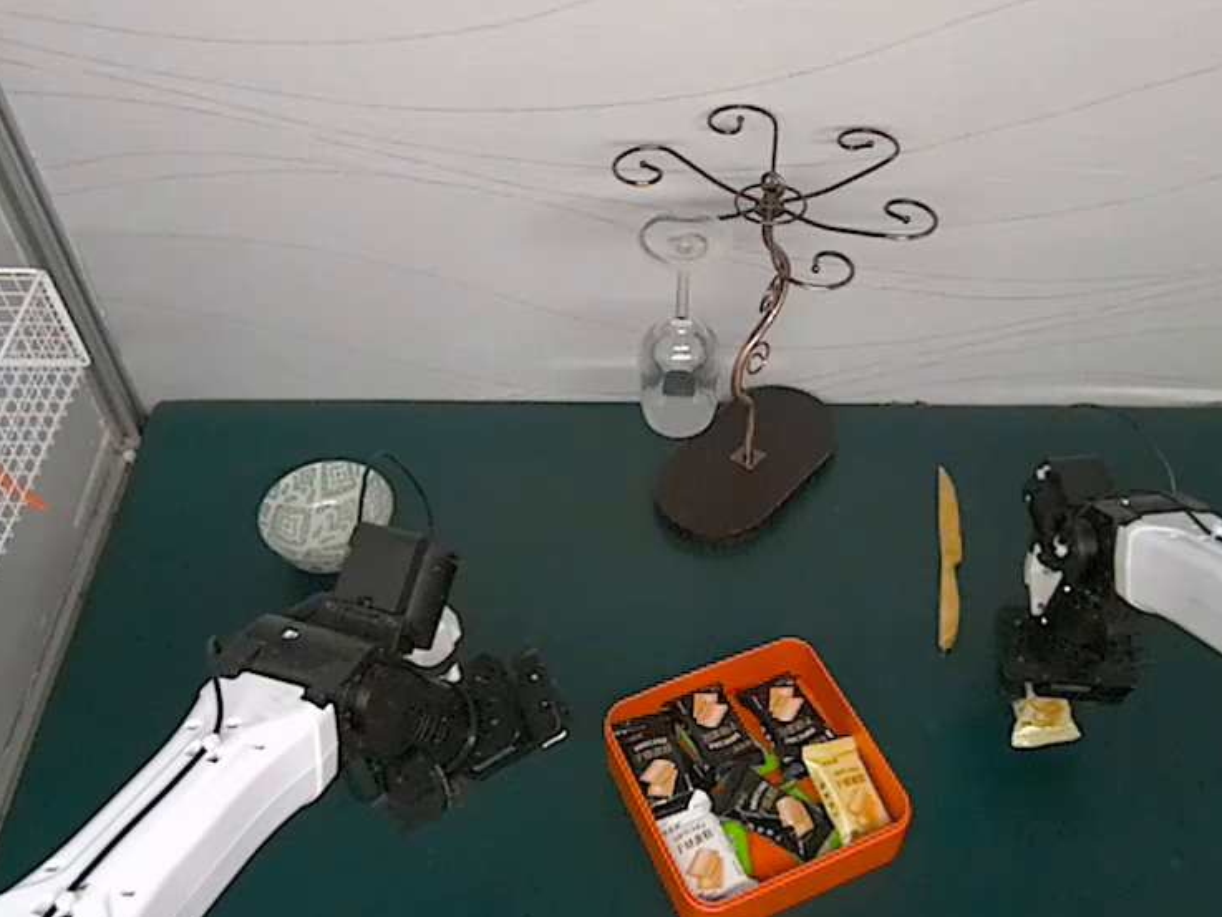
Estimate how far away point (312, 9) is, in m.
0.95
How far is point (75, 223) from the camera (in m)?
1.09
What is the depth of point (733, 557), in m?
1.13
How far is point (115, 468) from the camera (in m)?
1.25
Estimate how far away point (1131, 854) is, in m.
0.93
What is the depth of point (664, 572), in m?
1.15
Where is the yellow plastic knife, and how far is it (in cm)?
(950, 523), 114.4 cm
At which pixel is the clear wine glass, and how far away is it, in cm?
(675, 372), 99.4 cm
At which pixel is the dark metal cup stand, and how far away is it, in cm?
(758, 445), 116.6 cm
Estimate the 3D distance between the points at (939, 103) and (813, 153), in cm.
11.8
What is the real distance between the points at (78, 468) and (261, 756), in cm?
79.9
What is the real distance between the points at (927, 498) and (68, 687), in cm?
79.6
